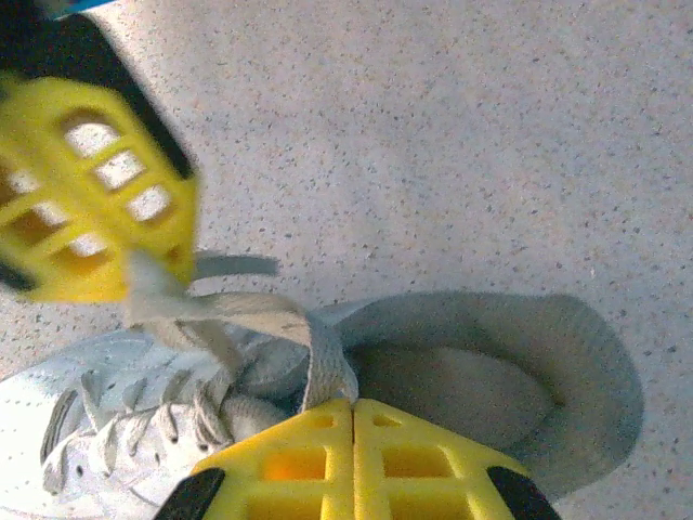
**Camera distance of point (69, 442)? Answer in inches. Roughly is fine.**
Somewhere near 6 inches.

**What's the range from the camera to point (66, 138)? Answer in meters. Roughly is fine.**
0.09 meters or so.

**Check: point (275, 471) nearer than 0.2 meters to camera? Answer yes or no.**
yes

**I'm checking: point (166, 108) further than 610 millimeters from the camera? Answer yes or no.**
no

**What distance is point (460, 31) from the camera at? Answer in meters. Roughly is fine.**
0.32 meters or so.

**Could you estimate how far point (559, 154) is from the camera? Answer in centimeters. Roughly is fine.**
Maybe 27 centimeters.

